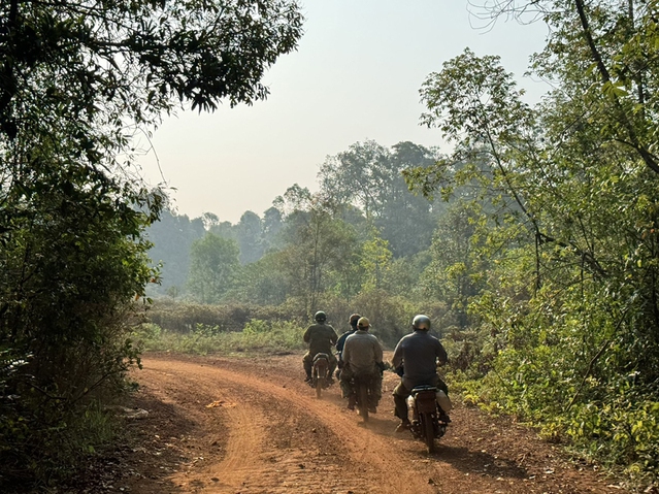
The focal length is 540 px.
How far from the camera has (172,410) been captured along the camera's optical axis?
9761 millimetres

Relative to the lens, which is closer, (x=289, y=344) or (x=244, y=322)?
(x=289, y=344)

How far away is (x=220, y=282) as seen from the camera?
63232 millimetres

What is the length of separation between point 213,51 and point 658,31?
458 centimetres

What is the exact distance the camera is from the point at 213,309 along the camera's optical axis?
1245 inches

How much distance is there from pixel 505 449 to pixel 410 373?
1649 millimetres

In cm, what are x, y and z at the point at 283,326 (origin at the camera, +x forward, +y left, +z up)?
(2896, 250, -428)

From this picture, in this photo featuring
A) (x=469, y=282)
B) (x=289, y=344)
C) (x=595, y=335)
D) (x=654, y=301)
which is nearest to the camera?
(x=654, y=301)

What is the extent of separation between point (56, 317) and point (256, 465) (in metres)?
2.95

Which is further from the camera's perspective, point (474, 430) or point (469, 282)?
point (469, 282)

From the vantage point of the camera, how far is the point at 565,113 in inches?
433

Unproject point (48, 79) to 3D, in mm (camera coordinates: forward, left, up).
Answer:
(6382, 3327, 1981)

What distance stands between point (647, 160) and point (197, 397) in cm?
911

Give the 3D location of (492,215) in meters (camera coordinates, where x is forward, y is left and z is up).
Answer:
(11.47, -3.48, 0.68)

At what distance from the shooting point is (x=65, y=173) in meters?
4.83

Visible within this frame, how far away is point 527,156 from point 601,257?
252 cm

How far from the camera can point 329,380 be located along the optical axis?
11.6 meters

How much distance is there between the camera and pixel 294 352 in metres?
21.2

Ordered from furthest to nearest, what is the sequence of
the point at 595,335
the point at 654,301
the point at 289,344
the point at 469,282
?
the point at 469,282 > the point at 289,344 > the point at 595,335 > the point at 654,301

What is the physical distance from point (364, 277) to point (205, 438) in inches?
1335

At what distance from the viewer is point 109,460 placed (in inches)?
256

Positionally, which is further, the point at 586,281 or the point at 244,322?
the point at 244,322

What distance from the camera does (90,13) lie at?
5776 millimetres
